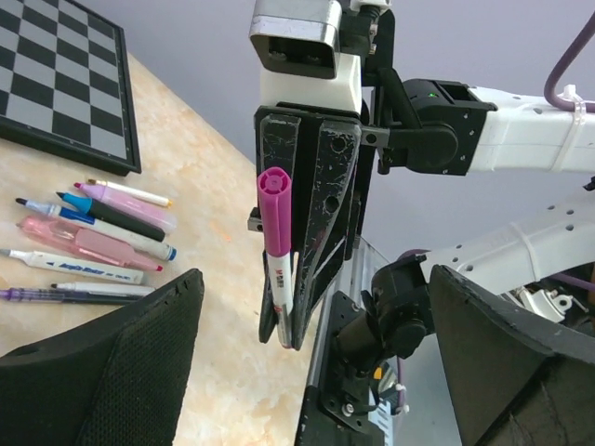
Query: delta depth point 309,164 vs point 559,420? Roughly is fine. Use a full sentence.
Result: Behind point 559,420, at a greater camera distance, sits point 309,164, by 16 cm.
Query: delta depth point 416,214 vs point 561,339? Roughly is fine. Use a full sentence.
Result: Behind point 561,339, at a greater camera distance, sits point 416,214, by 67 cm.
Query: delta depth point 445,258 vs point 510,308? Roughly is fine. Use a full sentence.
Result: Behind point 510,308, at a greater camera distance, sits point 445,258, by 33 cm.
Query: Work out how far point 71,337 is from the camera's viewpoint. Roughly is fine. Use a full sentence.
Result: Seen from the camera, point 71,337 lies at a depth of 9 cm.
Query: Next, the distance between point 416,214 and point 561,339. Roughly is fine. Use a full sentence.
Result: The real-world distance between point 416,214 and point 561,339 is approximately 69 cm.
